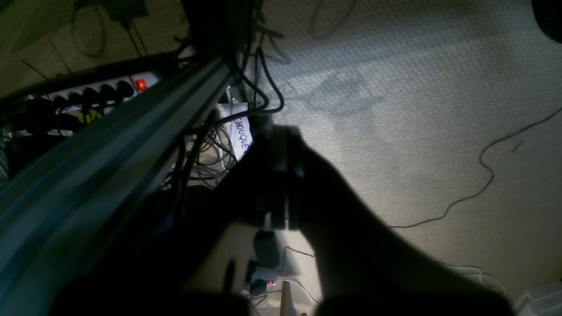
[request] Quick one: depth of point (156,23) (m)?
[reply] ~0.503 meters.
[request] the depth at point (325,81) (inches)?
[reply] ~21.7 inches.
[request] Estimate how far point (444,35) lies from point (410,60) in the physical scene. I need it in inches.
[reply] ~3.0 inches.
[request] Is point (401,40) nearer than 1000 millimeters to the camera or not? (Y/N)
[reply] Y.
